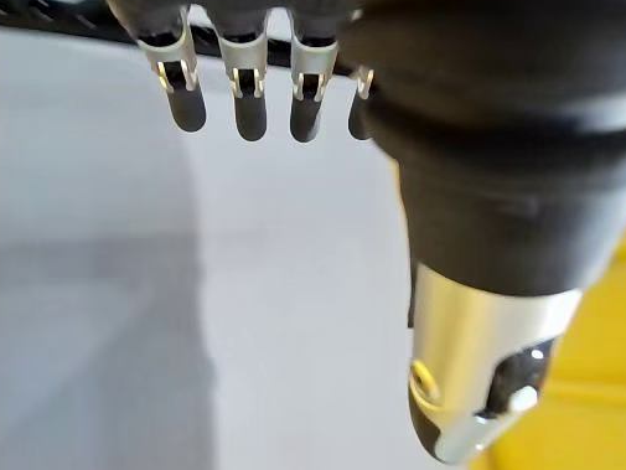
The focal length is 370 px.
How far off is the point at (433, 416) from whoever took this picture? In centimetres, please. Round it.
10 cm from the camera.
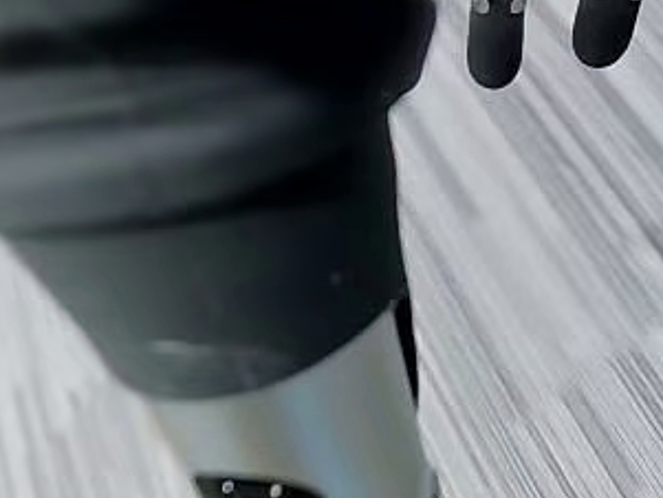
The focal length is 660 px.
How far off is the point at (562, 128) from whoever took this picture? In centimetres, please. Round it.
67 cm from the camera.
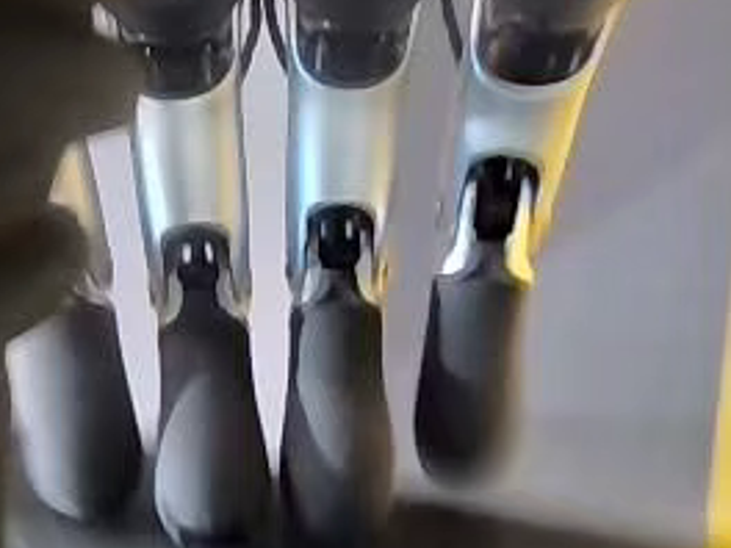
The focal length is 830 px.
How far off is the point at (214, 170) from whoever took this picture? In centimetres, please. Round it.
12 cm from the camera.
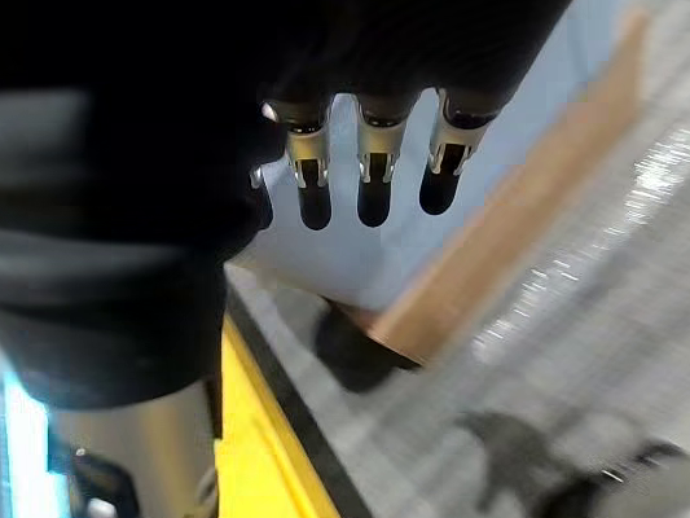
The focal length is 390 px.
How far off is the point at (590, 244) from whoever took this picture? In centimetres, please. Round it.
55 cm from the camera.
